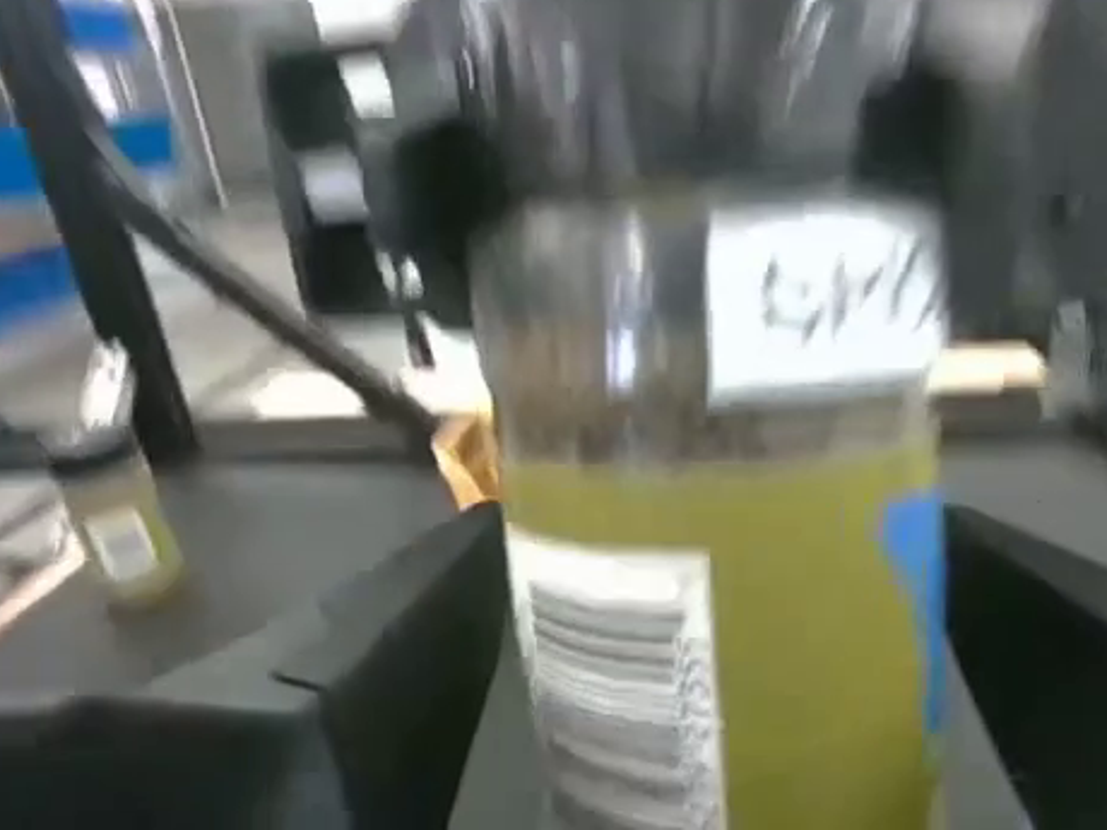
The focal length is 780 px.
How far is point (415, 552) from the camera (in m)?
0.085
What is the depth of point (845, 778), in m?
0.070
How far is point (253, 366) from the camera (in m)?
3.179
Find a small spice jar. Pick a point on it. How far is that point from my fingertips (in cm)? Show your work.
Where the fingertips would meet: pixel (733, 531), depth ≈ 10.9 cm
Small spice jar: pixel (99, 460), depth ≈ 43.0 cm
Forward = object depth - fingertip depth = 43.0 - 10.9 = 32.1 cm
Right of the fingertips ≈ -32.1 cm
Down from the fingertips ≈ 1.6 cm
Straight-line distance = sqrt(forward^2 + right^2 + down^2) = sqrt(32.1^2 + (-32.1)^2 + 1.6^2) = 45.4 cm
